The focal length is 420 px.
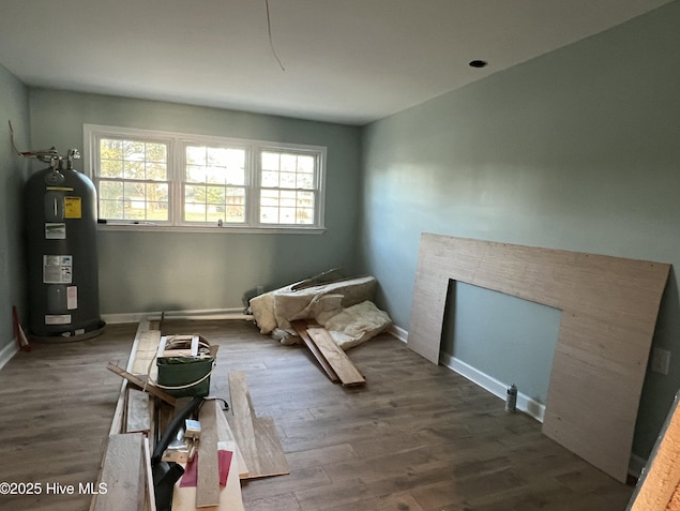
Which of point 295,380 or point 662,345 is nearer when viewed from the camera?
point 662,345

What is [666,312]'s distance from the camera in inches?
90.7

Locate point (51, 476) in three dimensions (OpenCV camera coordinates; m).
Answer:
(-1.49, 1.14, 2.16)

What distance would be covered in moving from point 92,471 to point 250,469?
82cm

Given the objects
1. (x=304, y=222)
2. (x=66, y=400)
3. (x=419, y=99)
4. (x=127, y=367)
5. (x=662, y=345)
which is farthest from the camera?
(x=304, y=222)

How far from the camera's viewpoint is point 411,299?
458 centimetres

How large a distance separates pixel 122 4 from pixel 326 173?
3.37m

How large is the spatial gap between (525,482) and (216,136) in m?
4.54

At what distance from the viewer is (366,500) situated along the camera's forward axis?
210 cm

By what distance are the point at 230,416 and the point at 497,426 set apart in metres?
1.82

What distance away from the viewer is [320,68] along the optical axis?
11.1ft

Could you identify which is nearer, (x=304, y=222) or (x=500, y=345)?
(x=500, y=345)

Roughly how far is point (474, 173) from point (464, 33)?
1292 mm

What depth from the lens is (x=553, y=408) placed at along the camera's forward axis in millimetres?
2803

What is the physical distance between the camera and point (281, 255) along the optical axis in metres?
5.51

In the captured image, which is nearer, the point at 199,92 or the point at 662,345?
the point at 662,345

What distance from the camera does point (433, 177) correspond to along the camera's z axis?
13.9 ft

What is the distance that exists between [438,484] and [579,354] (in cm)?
125

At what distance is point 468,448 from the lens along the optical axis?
8.53ft

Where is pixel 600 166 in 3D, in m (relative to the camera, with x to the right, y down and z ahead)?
(1.64, -0.56, 2.63)

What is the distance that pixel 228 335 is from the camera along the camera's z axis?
15.0ft

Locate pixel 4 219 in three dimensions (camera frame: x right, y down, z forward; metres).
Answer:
(-2.91, -0.32, 3.63)

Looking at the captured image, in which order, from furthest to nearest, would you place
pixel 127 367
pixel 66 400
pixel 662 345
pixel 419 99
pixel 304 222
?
pixel 304 222 > pixel 419 99 > pixel 127 367 > pixel 66 400 > pixel 662 345
